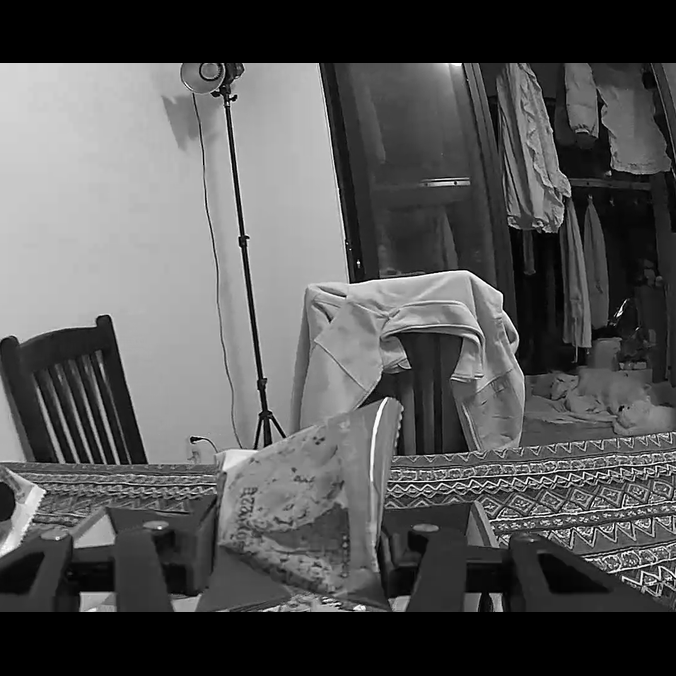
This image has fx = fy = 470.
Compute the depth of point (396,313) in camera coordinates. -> About 110.5 centimetres from the camera.
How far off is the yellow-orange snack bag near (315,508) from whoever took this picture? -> The depth is 10.8 centimetres.
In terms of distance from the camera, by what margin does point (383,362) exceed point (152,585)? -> I'd say 104.8 centimetres.
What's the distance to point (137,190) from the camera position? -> It's about 135.4 centimetres away.
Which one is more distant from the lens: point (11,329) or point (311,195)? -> Point (311,195) is further away.
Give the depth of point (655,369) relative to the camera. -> About 309.1 centimetres from the camera.
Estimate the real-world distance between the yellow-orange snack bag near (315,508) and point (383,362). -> approx 101.0 centimetres
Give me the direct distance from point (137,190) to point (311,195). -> The distance is about 70.0 centimetres.
